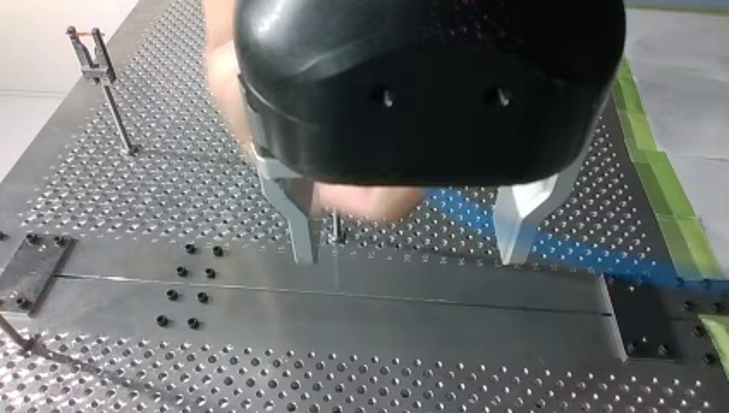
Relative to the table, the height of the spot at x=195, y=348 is 0.0 cm.
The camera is 45.7 cm above the table.
